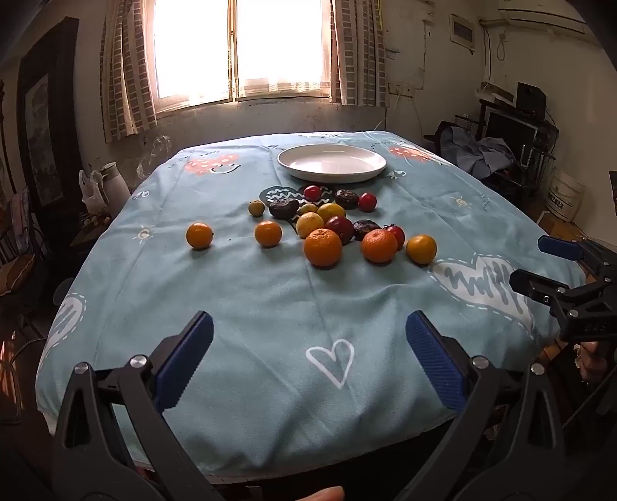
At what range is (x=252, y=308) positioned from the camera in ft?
0.77

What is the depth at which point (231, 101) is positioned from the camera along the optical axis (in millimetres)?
1060

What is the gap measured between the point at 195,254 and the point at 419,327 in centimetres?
29.1

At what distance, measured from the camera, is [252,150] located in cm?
64.5

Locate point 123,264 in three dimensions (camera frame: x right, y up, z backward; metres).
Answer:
(-0.275, -0.031, -0.271)

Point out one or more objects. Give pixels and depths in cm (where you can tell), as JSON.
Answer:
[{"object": "white plate", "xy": [332, 174]}, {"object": "desk", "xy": [270, 308], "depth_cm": 23.5}, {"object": "lone orange", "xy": [199, 235], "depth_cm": 30.3}]

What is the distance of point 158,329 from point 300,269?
18.0cm

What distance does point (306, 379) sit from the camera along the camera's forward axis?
0.16m

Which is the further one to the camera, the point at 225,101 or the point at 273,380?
the point at 225,101

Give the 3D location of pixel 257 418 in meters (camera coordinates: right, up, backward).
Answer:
(-0.037, -0.126, -0.135)

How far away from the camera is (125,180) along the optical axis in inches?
41.77

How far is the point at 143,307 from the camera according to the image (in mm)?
220

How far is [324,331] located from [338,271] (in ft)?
0.29

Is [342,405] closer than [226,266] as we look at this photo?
Yes

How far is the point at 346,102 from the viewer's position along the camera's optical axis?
1031mm

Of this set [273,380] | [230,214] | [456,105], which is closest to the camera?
[273,380]

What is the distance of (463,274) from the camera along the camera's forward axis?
25.2 cm

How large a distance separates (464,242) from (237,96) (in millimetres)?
1258
